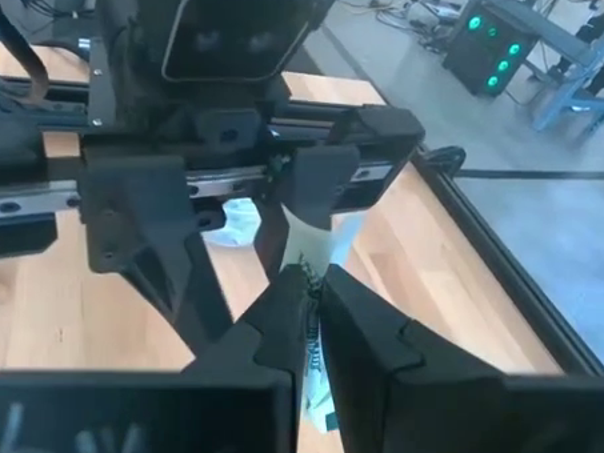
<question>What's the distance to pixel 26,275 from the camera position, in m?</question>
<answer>roughly 0.329 meters</answer>
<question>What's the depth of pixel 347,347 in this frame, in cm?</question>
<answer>roughly 8.2 centimeters</answer>
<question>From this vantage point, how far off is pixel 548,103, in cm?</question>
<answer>roughly 294.6 centimeters</answer>
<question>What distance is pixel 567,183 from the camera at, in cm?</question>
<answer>roughly 256.0 centimeters</answer>
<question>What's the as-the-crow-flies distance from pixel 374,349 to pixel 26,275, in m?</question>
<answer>roughly 0.348 meters</answer>
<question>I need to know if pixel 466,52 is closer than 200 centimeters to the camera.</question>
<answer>no</answer>
